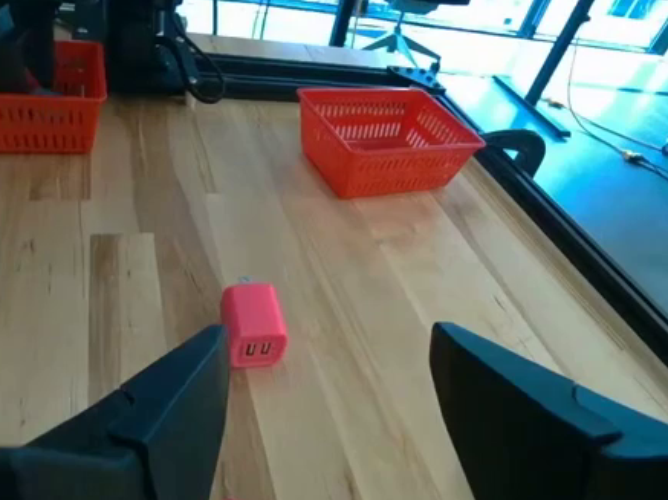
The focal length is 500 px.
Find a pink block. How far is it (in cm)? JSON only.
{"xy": [254, 326], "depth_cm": 28.3}
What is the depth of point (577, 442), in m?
0.061
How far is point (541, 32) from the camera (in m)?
3.606
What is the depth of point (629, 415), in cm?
6.6
